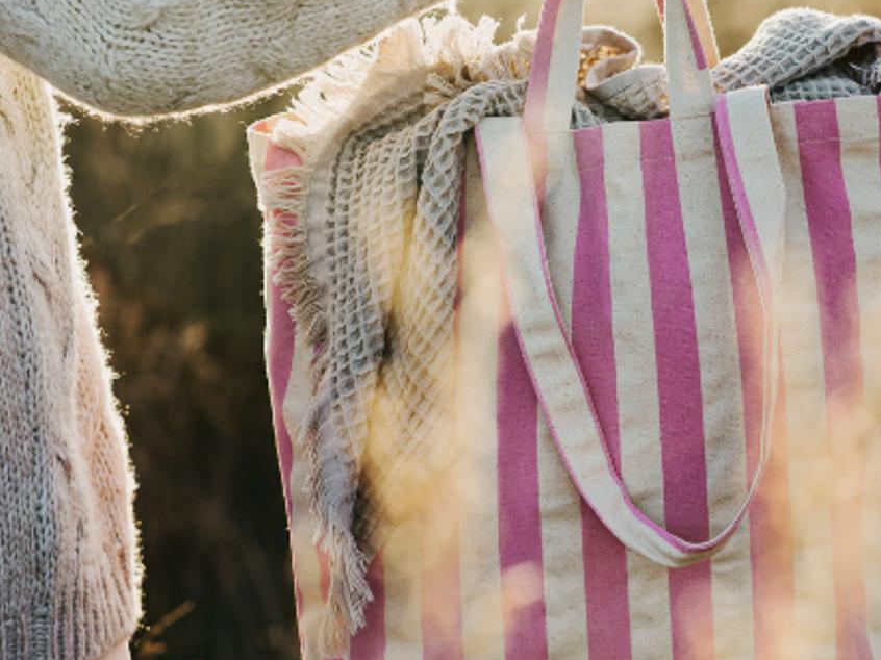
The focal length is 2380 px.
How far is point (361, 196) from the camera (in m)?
1.488
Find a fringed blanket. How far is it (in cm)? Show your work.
Location: (411, 227)
Edge pixels: (296, 442), (791, 7)
Size in pixels = √((791 − 296)² + (442 − 7)²) = 659 px
True size ≈ 41.4 cm
Depth = focal length × true size / size in pixels = 2380 × 41.4 / 659 = 149.5 cm
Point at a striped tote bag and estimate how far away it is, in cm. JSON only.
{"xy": [668, 438], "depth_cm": 149.5}
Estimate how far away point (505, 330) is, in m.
1.493
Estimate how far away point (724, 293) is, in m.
1.488
